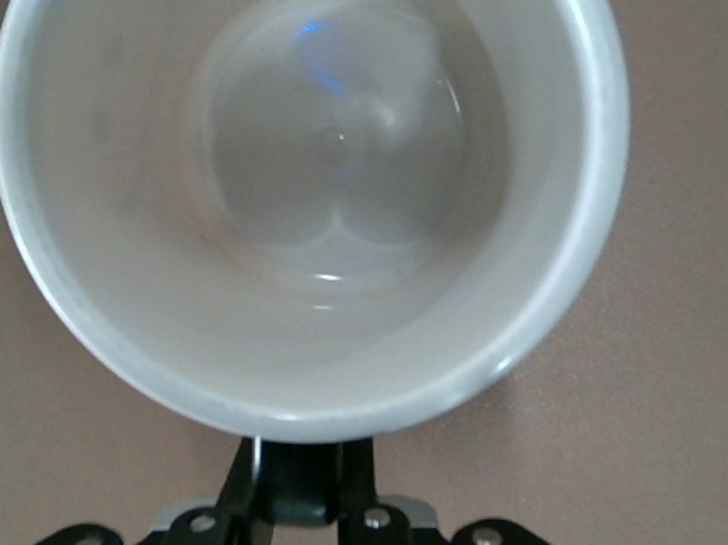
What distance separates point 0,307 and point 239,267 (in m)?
0.077

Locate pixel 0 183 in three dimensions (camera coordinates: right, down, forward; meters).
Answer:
(-0.057, -0.014, 0.101)

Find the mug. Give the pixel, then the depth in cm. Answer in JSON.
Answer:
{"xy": [315, 125], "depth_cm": 18.0}

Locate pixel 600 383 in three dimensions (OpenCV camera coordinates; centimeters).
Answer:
(6.7, 3.1, 18.8)

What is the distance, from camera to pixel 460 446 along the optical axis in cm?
19.3

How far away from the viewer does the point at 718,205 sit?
0.178 metres

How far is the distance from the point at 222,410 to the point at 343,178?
98mm

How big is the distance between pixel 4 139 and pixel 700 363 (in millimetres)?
179

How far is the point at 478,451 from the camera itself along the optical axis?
0.632 feet

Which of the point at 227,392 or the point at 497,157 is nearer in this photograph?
the point at 227,392

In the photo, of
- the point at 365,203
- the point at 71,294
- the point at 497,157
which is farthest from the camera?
the point at 365,203

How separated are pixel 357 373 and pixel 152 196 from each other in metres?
0.073

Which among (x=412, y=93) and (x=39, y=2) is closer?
(x=39, y=2)

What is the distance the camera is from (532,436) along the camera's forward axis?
0.627ft

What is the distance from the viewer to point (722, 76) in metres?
0.173

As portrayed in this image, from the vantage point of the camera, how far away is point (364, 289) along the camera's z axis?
0.180 metres

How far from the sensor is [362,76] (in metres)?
0.176

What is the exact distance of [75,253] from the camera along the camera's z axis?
0.106 meters
